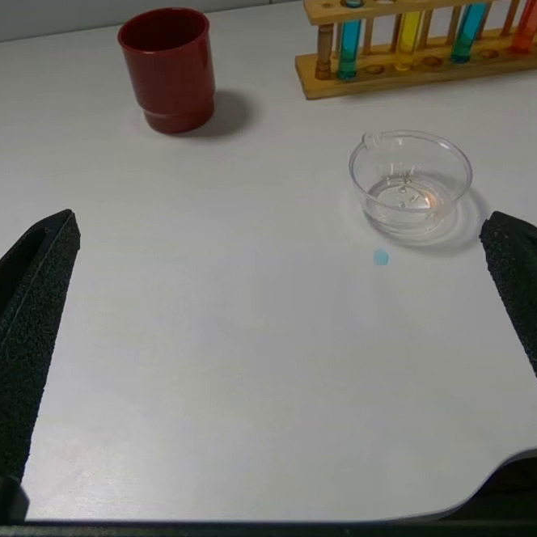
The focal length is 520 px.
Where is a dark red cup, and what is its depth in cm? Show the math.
Pixel: (173, 95)
Edges: (156, 9), (193, 127)
Apparent size = √((193 - 156)² + (127 - 9)²) = 124 px
True size ≈ 11.4 cm
Depth = focal length × true size / apparent size = 520 × 11.4 / 124 = 47.8 cm
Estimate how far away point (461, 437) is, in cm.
30.0
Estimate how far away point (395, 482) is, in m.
0.288
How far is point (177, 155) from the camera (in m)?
0.479
